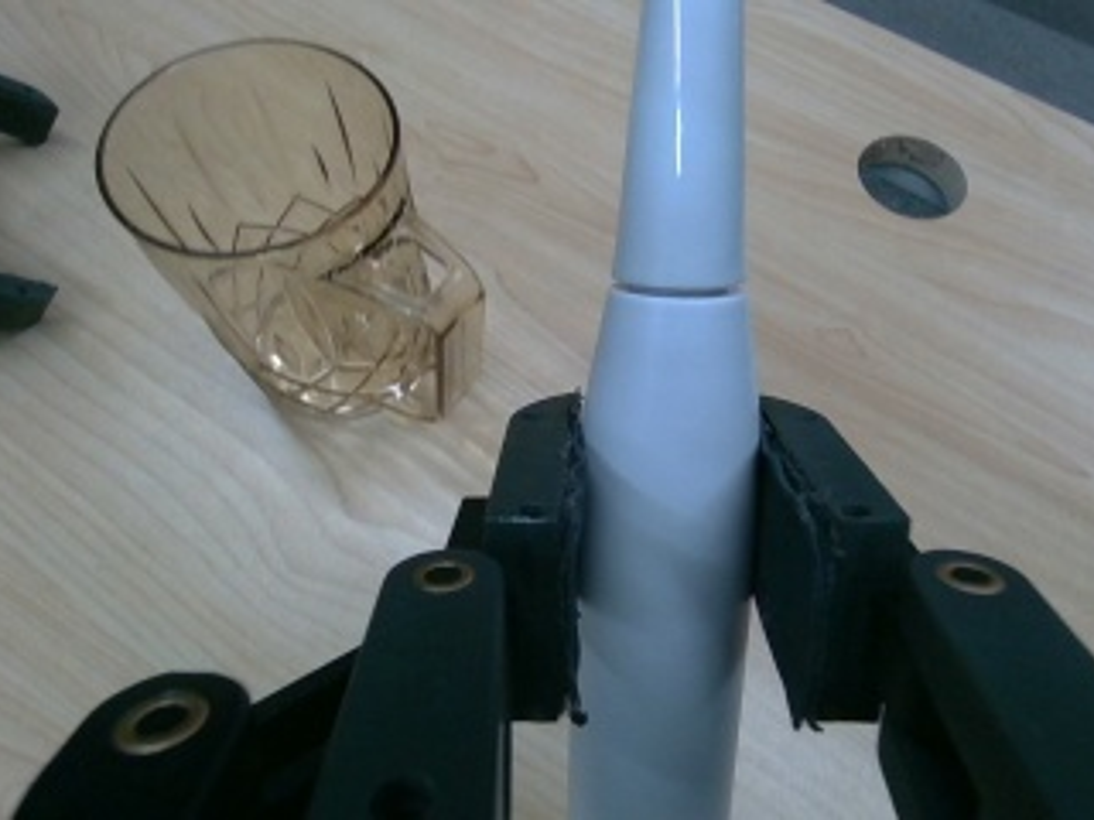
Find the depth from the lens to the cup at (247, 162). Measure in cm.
24.0 cm
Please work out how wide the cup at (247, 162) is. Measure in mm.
71 mm
